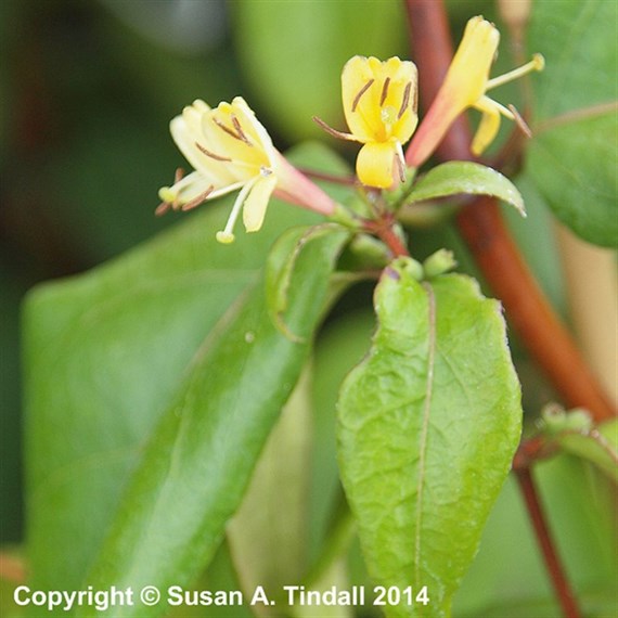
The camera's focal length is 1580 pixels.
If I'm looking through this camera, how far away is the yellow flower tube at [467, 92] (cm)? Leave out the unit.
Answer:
17.9
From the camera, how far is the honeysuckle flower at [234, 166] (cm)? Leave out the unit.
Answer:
18.0
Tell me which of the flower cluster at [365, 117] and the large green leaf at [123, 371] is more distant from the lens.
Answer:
large green leaf
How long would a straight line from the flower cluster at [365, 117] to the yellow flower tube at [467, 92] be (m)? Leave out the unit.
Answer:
0.014
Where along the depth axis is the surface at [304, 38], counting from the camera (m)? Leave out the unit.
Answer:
0.281
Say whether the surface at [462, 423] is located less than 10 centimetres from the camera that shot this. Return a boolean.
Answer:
false
